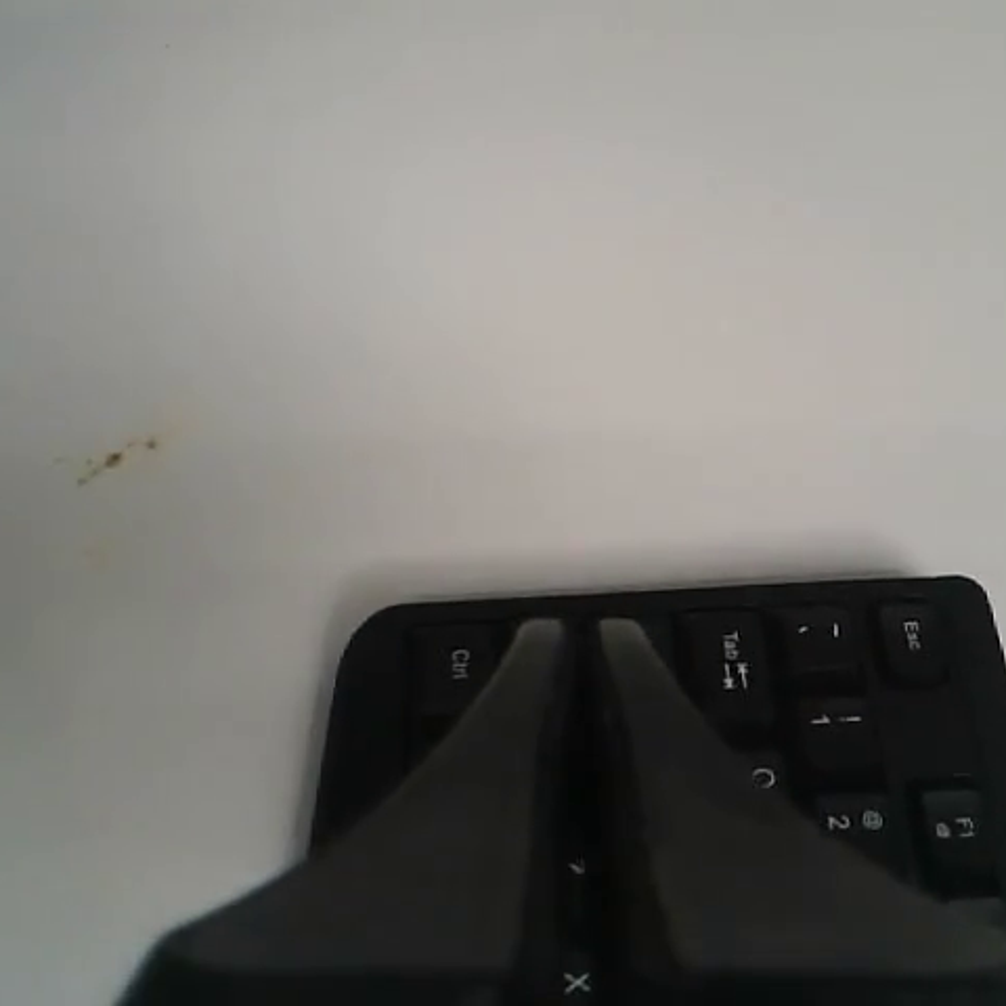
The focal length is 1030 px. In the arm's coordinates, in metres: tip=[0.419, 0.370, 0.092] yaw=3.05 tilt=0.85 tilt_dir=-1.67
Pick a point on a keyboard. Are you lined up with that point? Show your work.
Keyboard: at (858, 692)
Spot straight below the gripper: (560, 866)
Gap right in the picture ≈ 0.060 m
Gap up in the picture ≈ 0.031 m
Picture right, in the arm's axes = (cos(yaw), sin(yaw)) = (cos(3.05), sin(3.05)) = (-0.996, 0.091)
Picture up, in the arm's axes = (-sin(yaw), cos(yaw)) = (-0.091, -0.996)
Move = gap right × picture right + gap up × picture up = 0.060 × (-0.996, 0.091) + 0.031 × (-0.091, -0.996) = (-0.063, -0.025) m
Goal = tip + move = (0.419, 0.370) + (-0.063, -0.025) = (0.356, 0.345) m
Distance to move = √((-0.063)² + (-0.025)²) = 0.068 m
Lined up (within 0.02 m)? 0.068 ≥ 0.02, so no
